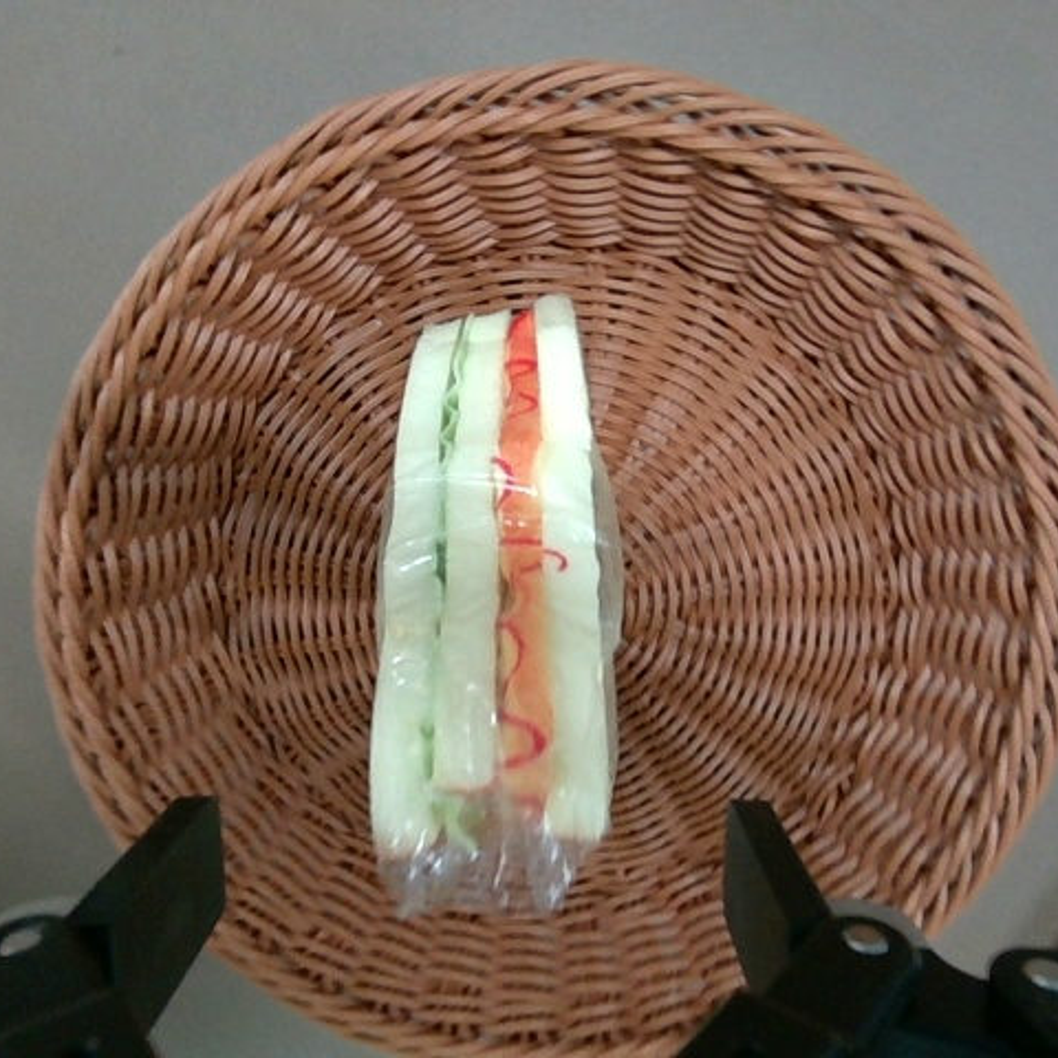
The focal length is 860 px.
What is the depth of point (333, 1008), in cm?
26.2
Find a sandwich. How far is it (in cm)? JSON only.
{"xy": [494, 596], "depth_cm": 18.4}
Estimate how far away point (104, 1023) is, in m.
0.09
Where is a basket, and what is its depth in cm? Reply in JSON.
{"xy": [867, 441], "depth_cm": 26.8}
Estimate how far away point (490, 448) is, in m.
0.20
